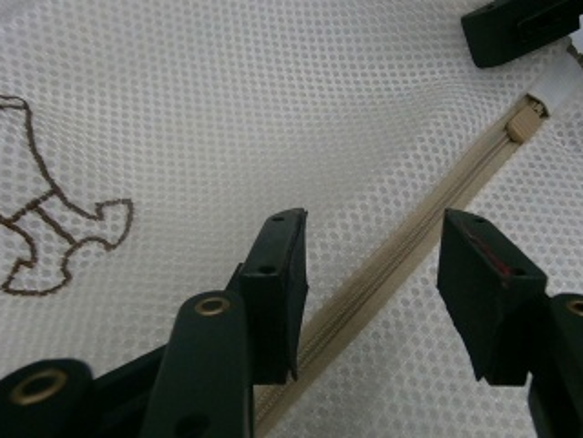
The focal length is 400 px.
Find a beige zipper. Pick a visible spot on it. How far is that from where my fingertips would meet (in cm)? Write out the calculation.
Where the fingertips would meet: pixel (369, 245), depth ≈ 11.4 cm
Beige zipper: pixel (339, 322), depth ≈ 13.8 cm
Ahead = object depth - fingertip depth = 13.8 - 11.4 = 2.4 cm
Right of the fingertips ≈ -0.8 cm
Down from the fingertips ≈ 2.8 cm
Straight-line distance = √(ahead² + right² + down²) = √(2.4² + (-0.8)² + 2.8²) = 3.8 cm
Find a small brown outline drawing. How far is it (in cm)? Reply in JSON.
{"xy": [11, 103], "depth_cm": 15.8}
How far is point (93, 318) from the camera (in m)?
0.127
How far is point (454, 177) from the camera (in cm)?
16.5
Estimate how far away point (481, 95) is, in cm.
18.1
